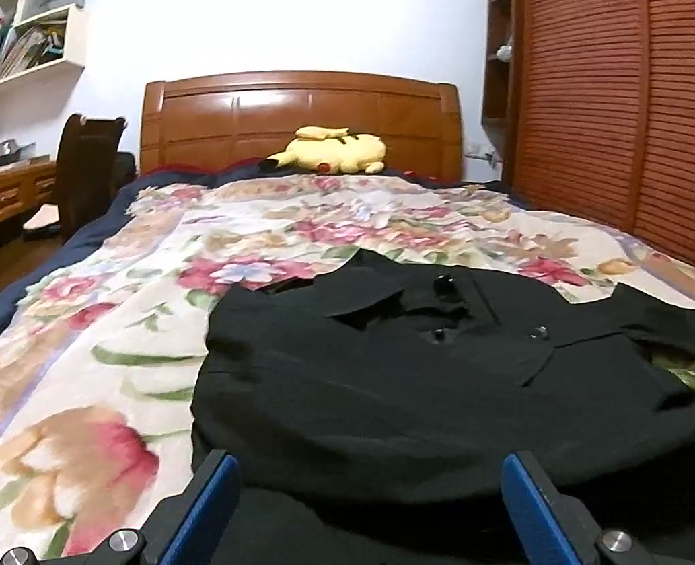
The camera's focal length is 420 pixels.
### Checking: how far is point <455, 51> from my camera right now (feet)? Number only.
5.6

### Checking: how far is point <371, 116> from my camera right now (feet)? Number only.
5.5

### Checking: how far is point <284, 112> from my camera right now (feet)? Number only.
5.3

